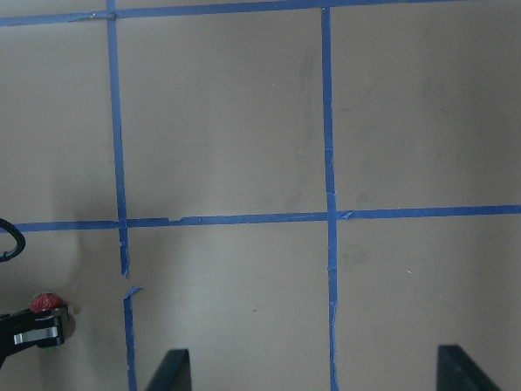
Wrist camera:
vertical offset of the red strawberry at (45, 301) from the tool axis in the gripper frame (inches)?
The up/down move of the end effector in its own frame that lines it up with the red strawberry at (45, 301) is 3.0 inches down.
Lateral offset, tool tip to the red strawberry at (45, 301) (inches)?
The side offset from the fingertips to the red strawberry at (45, 301) works out to 11.1 inches left.
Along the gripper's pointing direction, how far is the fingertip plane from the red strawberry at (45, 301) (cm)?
The fingertips would come level with the red strawberry at (45, 301) after a forward move of 28.9 centimeters.
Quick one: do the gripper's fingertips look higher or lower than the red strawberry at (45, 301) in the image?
The gripper's fingertips are lower in the image.
